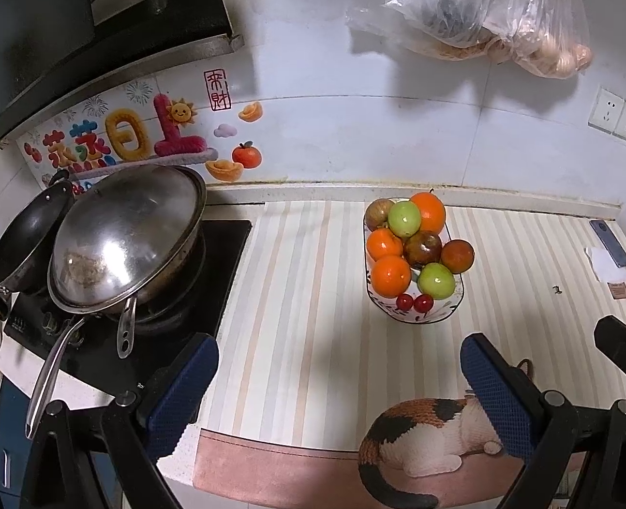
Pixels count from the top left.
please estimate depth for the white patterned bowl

16.5 inches

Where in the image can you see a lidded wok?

(128, 239)

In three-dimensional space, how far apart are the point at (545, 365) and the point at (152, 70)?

31.0 inches

